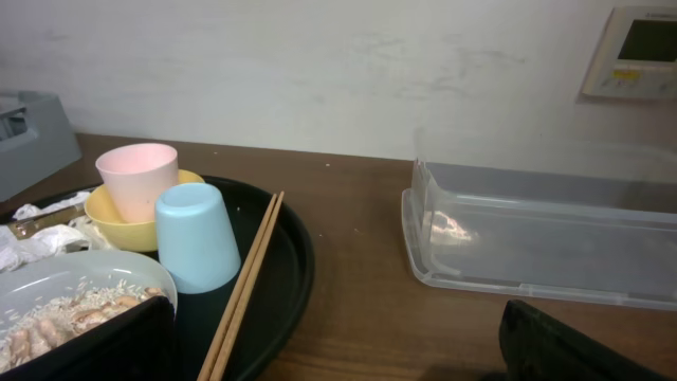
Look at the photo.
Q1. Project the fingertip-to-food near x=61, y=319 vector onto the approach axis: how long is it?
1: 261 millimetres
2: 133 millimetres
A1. 2

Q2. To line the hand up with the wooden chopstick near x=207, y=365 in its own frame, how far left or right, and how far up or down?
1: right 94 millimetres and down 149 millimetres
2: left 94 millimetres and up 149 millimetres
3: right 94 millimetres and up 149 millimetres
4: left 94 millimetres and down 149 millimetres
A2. 4

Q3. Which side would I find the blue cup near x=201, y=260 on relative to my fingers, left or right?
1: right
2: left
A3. 2

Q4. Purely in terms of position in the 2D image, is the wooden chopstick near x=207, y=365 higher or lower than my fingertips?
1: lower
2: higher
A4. 1

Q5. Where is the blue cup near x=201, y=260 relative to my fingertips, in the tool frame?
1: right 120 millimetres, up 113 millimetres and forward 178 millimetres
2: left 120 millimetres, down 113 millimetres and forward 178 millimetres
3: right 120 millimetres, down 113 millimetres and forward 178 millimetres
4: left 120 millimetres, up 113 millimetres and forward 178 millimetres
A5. 2

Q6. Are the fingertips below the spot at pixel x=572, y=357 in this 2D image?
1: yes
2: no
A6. 2

